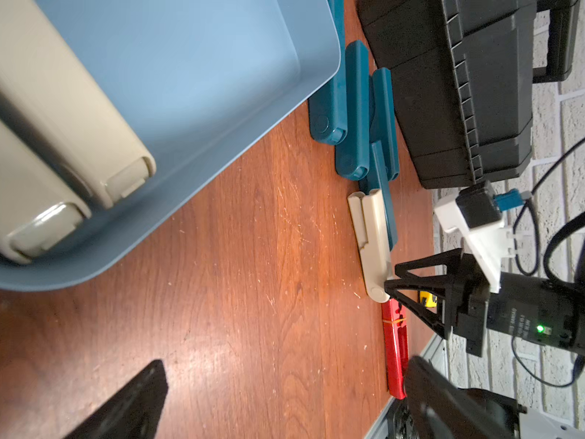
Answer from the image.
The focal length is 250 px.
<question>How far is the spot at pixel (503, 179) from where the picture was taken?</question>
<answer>The spot at pixel (503, 179) appears at a camera distance of 47.7 cm.</answer>
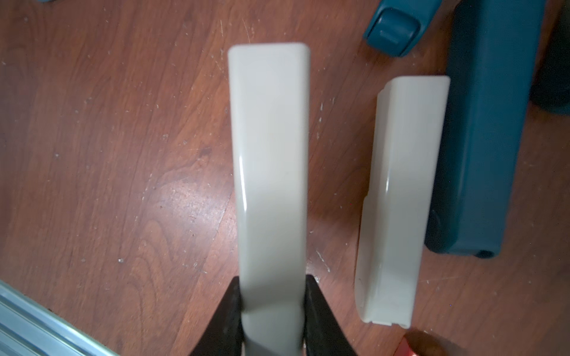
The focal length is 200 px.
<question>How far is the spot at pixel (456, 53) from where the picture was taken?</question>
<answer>The spot at pixel (456, 53) appears at a camera distance of 11.6 cm.</answer>
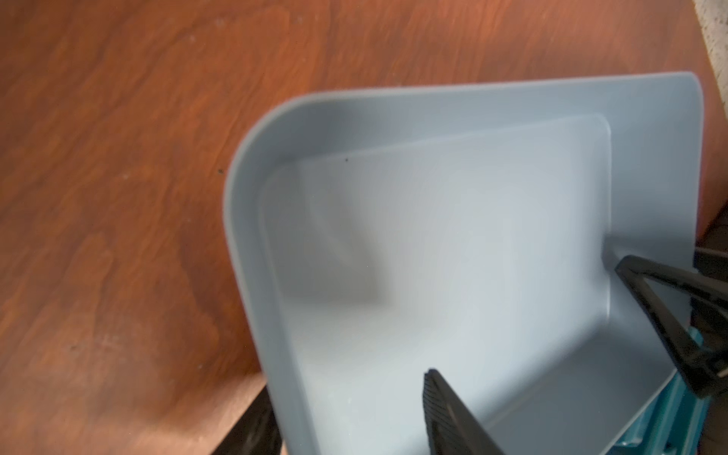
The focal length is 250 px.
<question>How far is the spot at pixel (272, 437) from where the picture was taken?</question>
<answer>The spot at pixel (272, 437) appears at a camera distance of 7.3 cm.</answer>
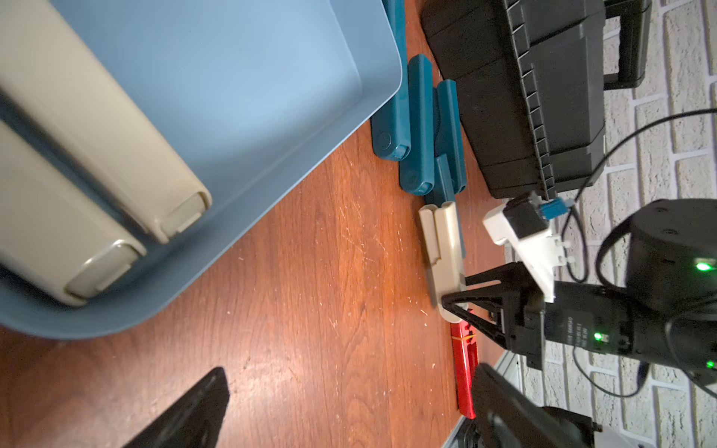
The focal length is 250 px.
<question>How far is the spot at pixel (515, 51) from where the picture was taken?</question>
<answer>The spot at pixel (515, 51) appears at a camera distance of 31.4 cm.</answer>
